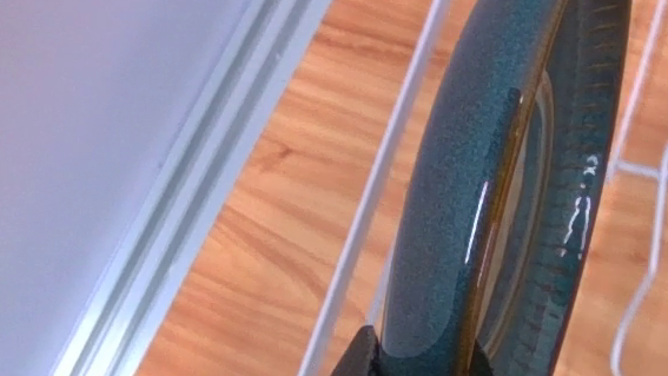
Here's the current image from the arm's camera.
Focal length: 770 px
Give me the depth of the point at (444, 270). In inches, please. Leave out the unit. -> 4.2
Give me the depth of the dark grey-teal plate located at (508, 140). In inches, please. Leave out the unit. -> 4.3
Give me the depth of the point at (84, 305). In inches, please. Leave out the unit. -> 17.2
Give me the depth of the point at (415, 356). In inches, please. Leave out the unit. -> 4.3
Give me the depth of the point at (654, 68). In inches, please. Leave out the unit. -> 13.9
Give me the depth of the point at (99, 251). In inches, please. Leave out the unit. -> 17.2
